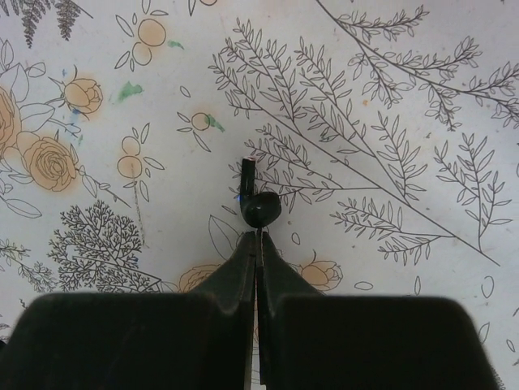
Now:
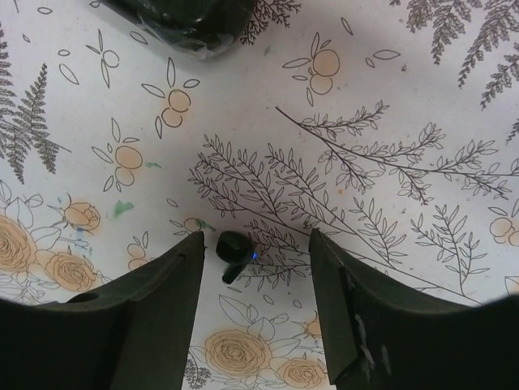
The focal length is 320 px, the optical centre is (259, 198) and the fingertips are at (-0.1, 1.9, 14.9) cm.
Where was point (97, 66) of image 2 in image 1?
out of view
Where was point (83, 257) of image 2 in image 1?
[70, 147]
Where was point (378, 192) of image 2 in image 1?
[404, 108]
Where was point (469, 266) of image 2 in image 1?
[491, 213]
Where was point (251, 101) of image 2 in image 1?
out of view
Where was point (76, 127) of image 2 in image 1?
out of view
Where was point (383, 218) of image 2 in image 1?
[405, 140]
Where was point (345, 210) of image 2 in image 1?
[367, 125]
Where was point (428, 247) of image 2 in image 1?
[449, 183]
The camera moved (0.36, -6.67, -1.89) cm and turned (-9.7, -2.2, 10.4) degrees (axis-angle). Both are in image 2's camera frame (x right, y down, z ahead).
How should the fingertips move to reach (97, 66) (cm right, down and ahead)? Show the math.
Match in image 1: out of view, so can't triangulate
Estimated depth ≈ 13.0 cm
Right of the camera = (x - centre x) × depth / focal length = (97 - 259) × 13.0 / 320 = -6.6 cm
Down from the camera = (y - centre y) × depth / focal length = (66 - 198) × 13.0 / 320 = -5.4 cm
From the fingertips = (right, down, depth) - fingertips = (-6.6, -5.4, 13.0) - (-0.1, 1.9, 14.9) = (-6.5, -7.3, -1.9) cm
Would the fingertips close on that exact spot? no
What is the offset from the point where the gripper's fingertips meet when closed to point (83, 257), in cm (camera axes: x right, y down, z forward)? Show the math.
Match in image 1: (70, 147)
Lens distortion: small
With the camera's turn undone = (70, 147) rotated by (9.7, 2.2, -10.4) degrees = (69, 126)
Disparity in y = 126 - 257 = -131 px
Pixels from centre = 126 - 198 = -72 px
Depth = (focal length × move down - pixels from centre × move ahead) / disparity = (320 × (-6.67) - (-72) × (-1.89)) / (-131) = (-2134.4 - 136.08) / (-131) = -2270.48 / (-131) = 17.3 cm
Right of the camera = (x - centre x) × depth / focal length = (83 - 259) × 17.3 / 320 = -9.5 cm
Down from the camera = (y - centre y) × depth / focal length = (257 - 198) × 17.3 / 320 = 3.2 cm
From the fingertips = (right, down, depth) - fingertips = (-9.5, 3.2, 17.3) - (-0.1, 1.9, 14.9) = (-9.4, 1.3, 2.4) cm
Would the fingertips close on that exact spot? no
